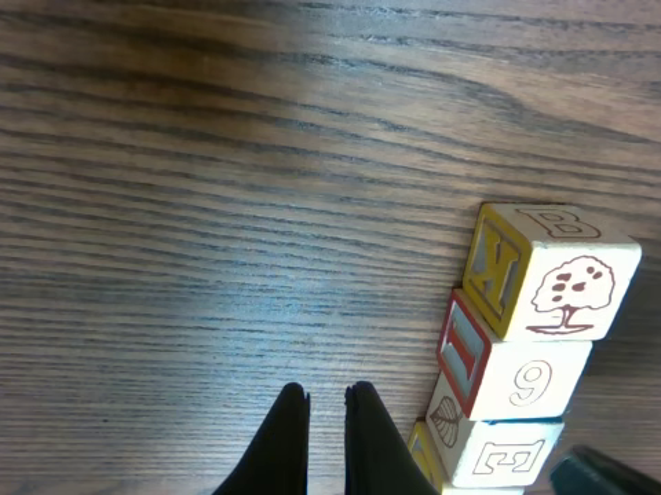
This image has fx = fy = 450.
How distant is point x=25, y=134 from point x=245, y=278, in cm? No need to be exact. 7 cm
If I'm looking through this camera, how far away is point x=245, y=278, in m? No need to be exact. 0.14 m
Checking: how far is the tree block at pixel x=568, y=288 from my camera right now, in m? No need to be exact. 0.11 m
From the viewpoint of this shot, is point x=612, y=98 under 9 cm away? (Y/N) N
